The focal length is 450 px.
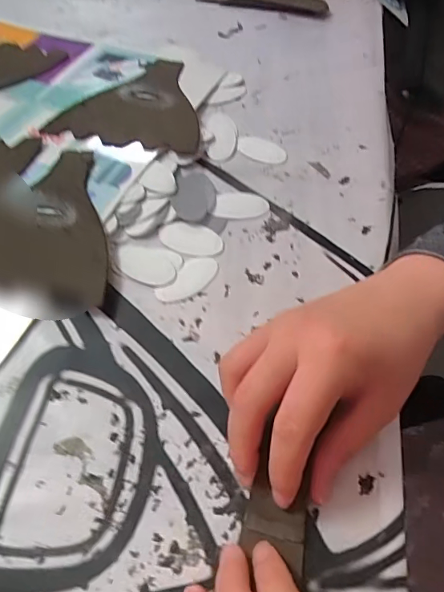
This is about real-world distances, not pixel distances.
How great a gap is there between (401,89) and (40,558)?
886 millimetres

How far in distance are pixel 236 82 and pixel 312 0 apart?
194 millimetres

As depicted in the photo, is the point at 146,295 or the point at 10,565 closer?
the point at 10,565

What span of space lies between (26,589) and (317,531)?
145 millimetres

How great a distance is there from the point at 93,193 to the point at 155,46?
9.56 inches

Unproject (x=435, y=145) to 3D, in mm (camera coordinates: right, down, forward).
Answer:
(398, -280, 842)

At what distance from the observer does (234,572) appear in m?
0.208

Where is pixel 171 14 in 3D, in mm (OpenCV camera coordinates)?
(-61, -340, 545)

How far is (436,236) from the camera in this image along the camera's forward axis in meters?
0.289

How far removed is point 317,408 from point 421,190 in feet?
2.636

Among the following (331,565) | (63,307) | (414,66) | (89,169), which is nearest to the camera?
(331,565)

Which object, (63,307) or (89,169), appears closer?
(63,307)

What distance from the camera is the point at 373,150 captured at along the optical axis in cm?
39.6

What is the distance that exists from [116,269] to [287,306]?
0.409ft

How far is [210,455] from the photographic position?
0.251 meters

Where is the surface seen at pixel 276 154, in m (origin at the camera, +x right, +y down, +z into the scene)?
(0.047, -0.124, 0.395)

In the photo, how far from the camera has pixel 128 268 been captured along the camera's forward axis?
326 millimetres

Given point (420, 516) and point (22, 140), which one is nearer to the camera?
point (420, 516)

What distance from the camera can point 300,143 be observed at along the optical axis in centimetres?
40.1

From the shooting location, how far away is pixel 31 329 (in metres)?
0.305

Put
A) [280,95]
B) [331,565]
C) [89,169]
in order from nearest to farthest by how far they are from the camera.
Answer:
1. [331,565]
2. [89,169]
3. [280,95]

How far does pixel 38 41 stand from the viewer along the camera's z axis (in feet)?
1.662

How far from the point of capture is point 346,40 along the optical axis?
19.29 inches
